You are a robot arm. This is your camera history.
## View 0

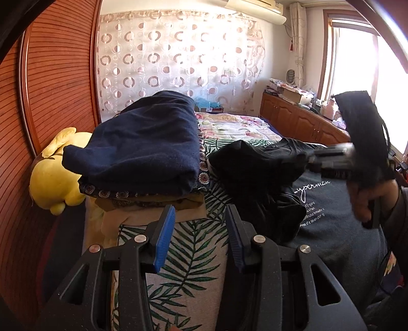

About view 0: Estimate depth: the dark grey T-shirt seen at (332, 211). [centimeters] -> About 21cm.
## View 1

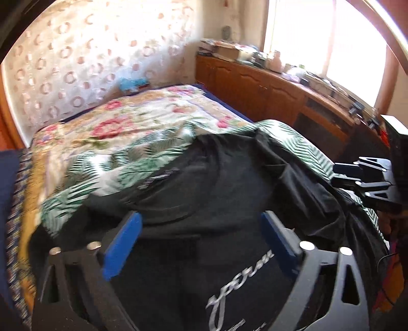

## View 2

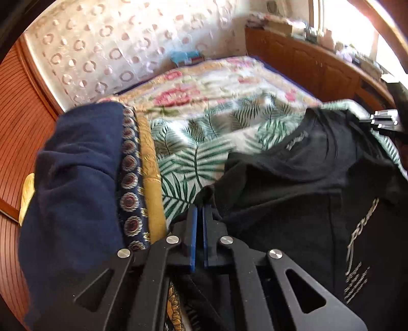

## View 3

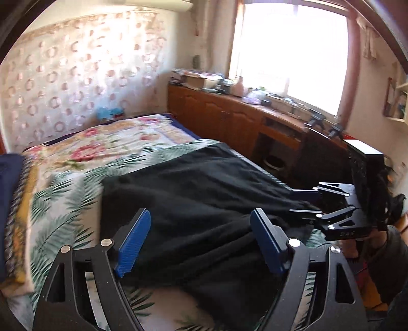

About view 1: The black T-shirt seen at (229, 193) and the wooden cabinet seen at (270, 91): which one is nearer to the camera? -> The black T-shirt is the nearer one.
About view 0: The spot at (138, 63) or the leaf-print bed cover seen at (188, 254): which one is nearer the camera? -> I'd say the leaf-print bed cover seen at (188, 254).
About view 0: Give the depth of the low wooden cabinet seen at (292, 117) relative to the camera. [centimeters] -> It's roughly 153cm from the lens.
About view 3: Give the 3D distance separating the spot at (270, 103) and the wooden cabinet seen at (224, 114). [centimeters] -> That's roughly 50cm.
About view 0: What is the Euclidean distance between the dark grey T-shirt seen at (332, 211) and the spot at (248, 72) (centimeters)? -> About 212cm.
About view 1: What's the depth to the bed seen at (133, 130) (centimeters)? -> 71cm.
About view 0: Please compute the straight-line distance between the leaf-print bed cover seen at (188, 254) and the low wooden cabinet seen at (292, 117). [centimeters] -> About 190cm apart.
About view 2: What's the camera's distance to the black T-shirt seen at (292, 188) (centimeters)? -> The black T-shirt seen at (292, 188) sits about 15cm away.
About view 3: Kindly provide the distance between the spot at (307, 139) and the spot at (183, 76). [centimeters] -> Around 162cm.
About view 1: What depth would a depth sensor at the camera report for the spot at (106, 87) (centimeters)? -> Around 132cm.
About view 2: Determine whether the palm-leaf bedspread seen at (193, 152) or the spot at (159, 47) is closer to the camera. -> The palm-leaf bedspread seen at (193, 152) sits closer.
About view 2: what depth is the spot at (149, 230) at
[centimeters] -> Roughly 11cm.
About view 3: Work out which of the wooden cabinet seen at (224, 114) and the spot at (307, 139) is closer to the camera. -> The spot at (307, 139) is the nearer one.
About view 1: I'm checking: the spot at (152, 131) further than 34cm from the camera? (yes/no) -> yes
